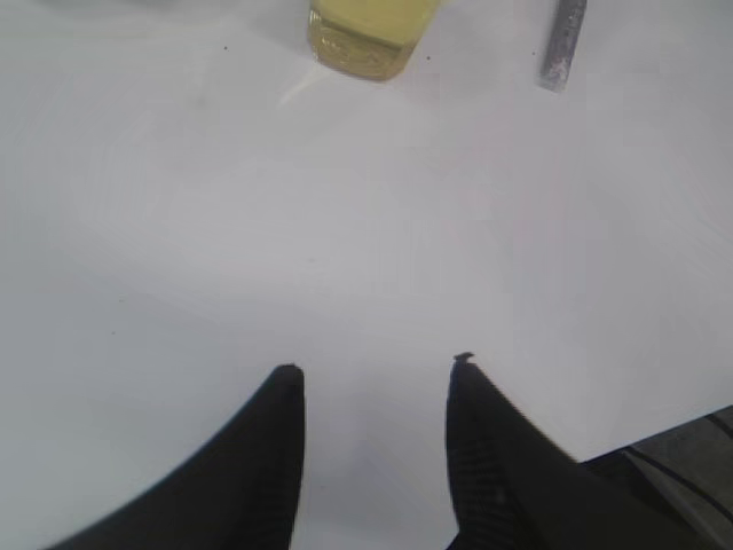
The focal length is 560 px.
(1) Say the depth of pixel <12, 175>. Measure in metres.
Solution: 0.295 metres
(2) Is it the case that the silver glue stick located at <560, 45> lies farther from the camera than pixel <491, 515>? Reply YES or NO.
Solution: YES
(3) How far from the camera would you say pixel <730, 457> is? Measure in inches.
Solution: 15.0 inches
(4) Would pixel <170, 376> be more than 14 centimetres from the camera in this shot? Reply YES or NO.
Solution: YES
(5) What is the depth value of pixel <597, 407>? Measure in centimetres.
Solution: 33.7 centimetres
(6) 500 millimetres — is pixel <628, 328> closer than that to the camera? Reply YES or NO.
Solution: YES
